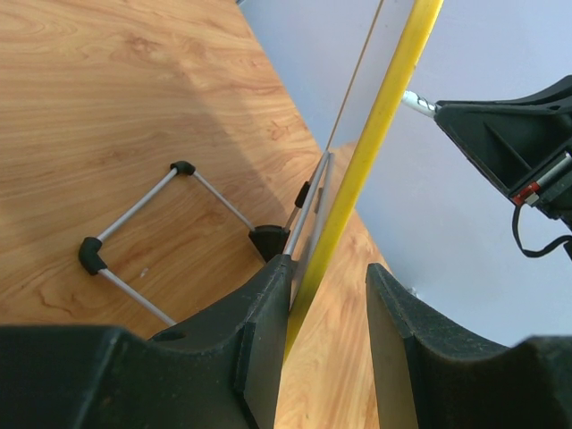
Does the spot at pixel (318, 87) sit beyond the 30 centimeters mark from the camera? Yep.
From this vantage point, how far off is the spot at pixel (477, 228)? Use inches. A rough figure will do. 30
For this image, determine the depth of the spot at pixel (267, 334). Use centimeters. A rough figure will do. 9
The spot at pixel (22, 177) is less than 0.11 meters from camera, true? Nope.
